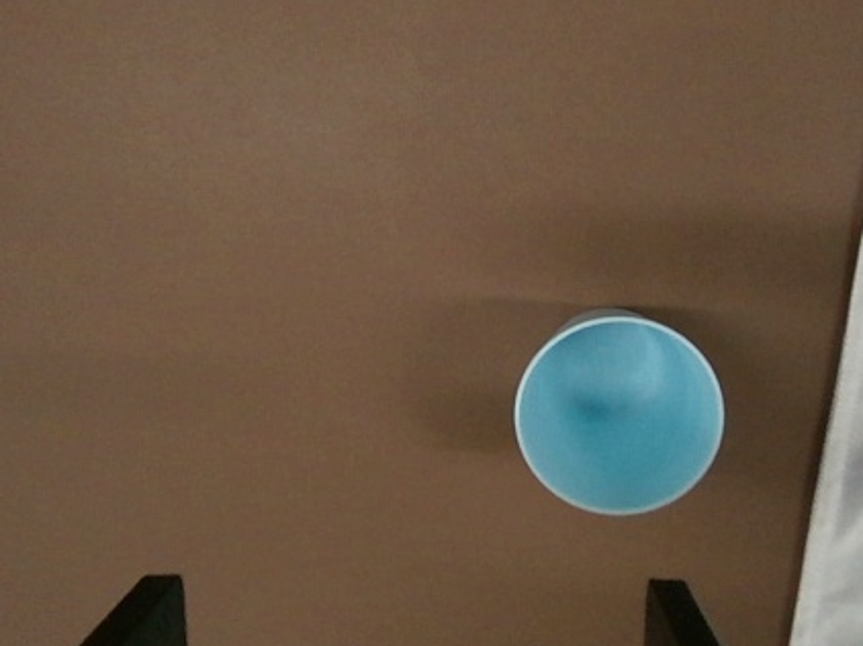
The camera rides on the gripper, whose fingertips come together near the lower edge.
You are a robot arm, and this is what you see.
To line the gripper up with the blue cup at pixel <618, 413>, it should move 83 mm right and 2 mm up.
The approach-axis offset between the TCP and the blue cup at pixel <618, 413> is 211 mm.
